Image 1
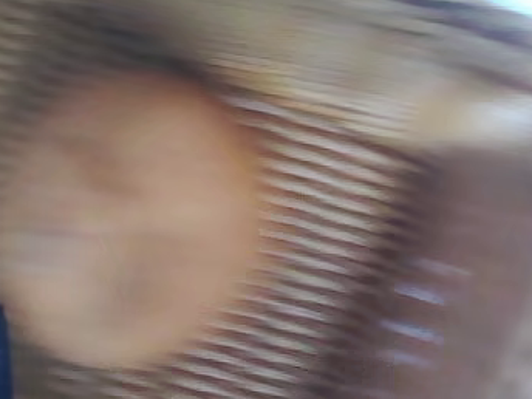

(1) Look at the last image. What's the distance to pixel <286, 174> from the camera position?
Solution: Around 25 cm.
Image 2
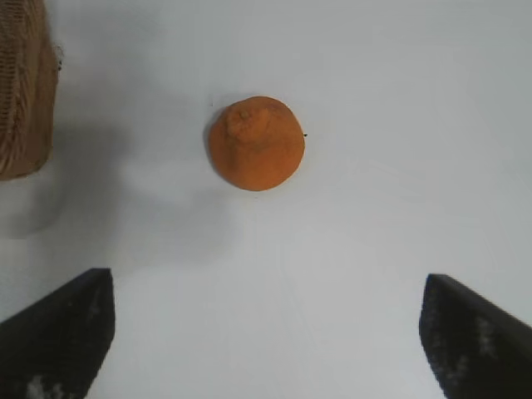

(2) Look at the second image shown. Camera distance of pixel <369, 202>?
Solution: Around 35 cm.
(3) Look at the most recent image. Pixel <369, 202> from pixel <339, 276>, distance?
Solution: Around 7 cm.
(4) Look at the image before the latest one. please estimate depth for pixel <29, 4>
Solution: Around 25 cm.
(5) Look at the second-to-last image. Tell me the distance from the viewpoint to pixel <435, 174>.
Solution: Around 25 cm.
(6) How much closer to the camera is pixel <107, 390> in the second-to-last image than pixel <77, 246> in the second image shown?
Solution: 9 cm.
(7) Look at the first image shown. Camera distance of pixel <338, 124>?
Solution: Around 25 cm.
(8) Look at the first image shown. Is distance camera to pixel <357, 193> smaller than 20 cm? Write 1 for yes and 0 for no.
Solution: 0
